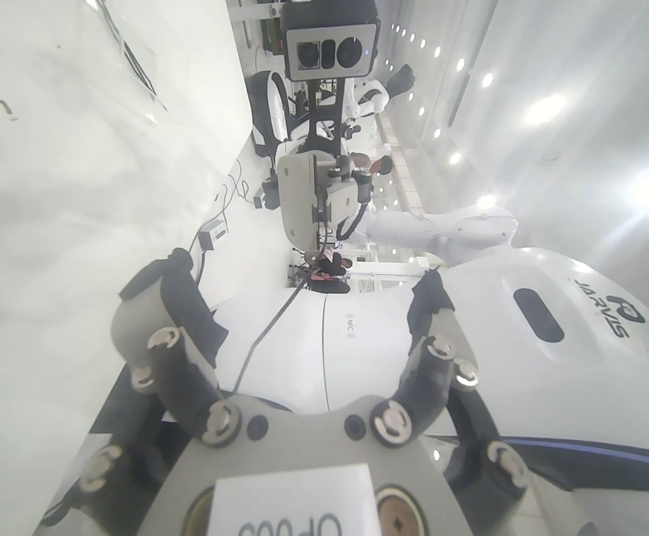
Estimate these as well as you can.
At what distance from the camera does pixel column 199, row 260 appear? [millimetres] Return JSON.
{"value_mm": 1379}
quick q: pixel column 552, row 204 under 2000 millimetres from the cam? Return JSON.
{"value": false}
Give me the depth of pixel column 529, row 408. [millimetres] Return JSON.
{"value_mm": 241}
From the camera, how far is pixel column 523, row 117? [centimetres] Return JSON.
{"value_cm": 355.9}
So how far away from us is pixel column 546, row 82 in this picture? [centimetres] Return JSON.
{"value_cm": 320.8}
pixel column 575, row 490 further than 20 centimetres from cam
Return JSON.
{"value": true}
